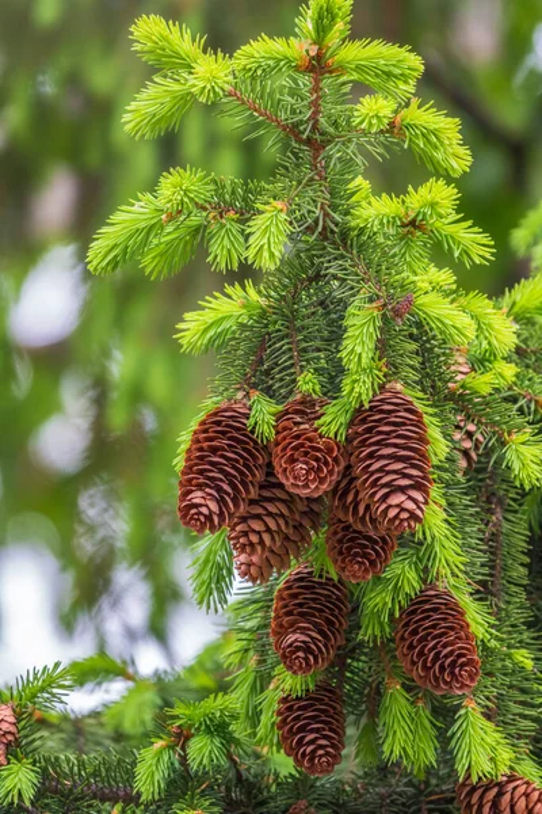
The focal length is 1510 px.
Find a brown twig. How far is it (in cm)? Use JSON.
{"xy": [267, 115], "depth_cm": 106.8}
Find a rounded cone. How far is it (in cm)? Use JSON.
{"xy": [220, 470], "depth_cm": 101.3}
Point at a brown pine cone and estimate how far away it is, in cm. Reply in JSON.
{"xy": [392, 460], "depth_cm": 99.2}
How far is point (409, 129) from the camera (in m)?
1.06
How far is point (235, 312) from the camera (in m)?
1.09
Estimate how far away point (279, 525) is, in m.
1.03
